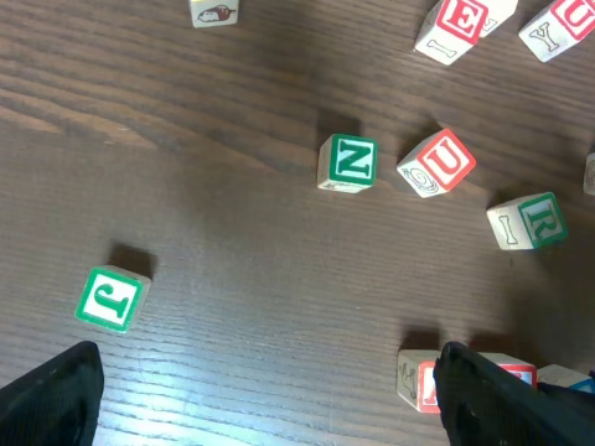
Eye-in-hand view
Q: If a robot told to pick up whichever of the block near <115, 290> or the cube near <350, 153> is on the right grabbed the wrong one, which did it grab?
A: The block.
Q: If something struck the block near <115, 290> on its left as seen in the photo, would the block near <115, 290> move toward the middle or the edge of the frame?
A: The middle.
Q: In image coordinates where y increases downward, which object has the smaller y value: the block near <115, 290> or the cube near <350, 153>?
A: The cube.
